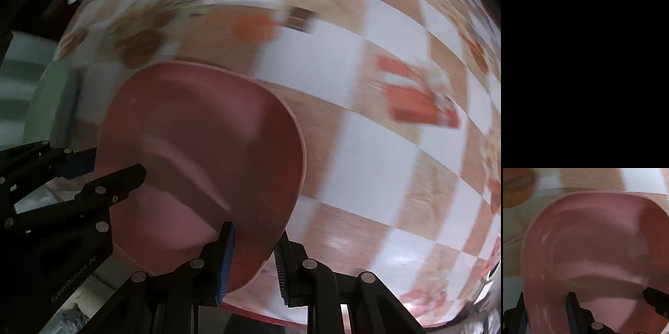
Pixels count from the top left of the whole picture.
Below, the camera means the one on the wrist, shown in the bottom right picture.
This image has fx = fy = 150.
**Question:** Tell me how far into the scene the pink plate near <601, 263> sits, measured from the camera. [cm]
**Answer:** approximately 13.6 cm

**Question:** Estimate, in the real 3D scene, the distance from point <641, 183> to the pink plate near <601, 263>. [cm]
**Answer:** approximately 10.5 cm

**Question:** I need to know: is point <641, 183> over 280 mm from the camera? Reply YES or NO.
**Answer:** NO

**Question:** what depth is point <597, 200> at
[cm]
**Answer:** approximately 13.1 cm

